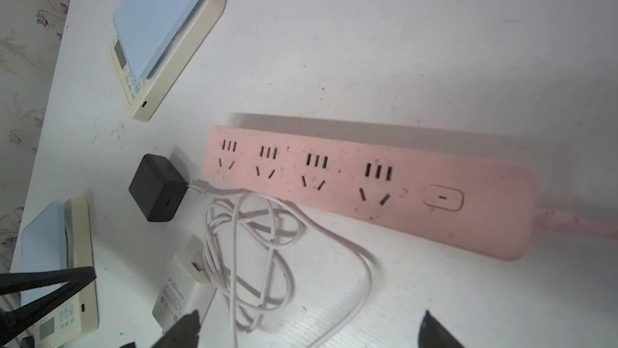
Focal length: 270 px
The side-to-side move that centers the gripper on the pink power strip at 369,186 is 3.8 centimeters to the right.
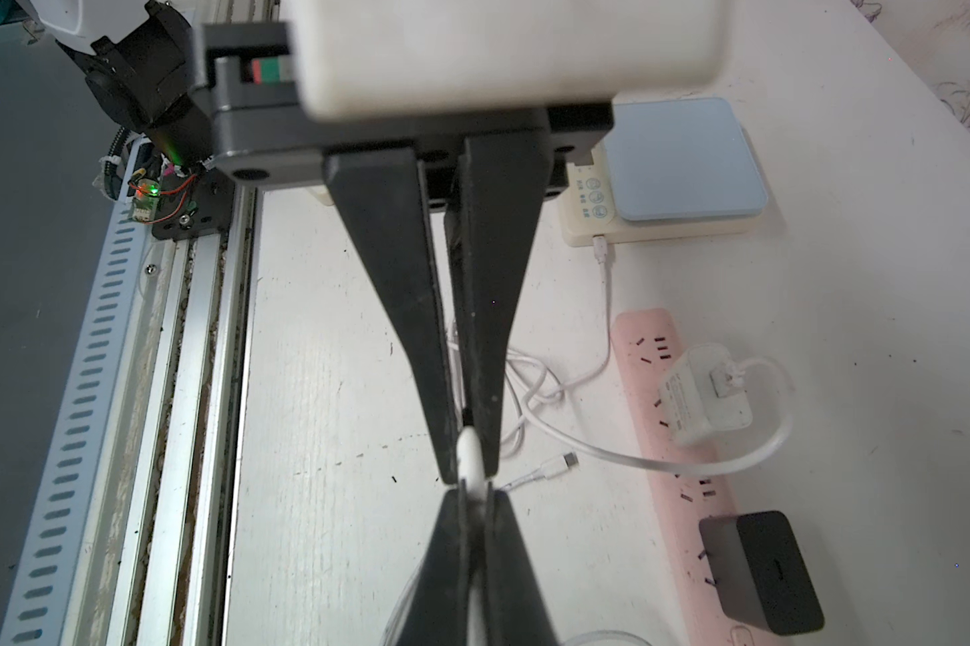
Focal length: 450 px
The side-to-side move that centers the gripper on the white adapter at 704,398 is 13.0 centimeters to the right.
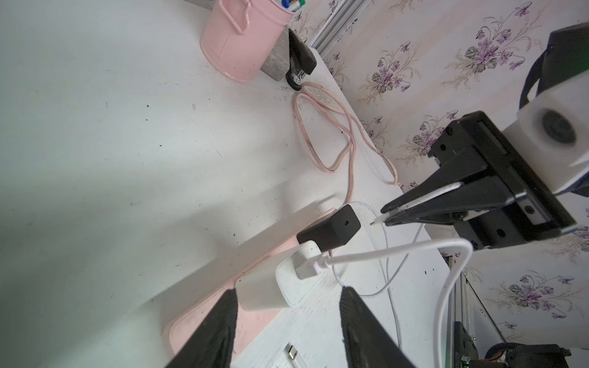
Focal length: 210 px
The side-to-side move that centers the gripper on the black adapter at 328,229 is 3.5 centimeters to the right.
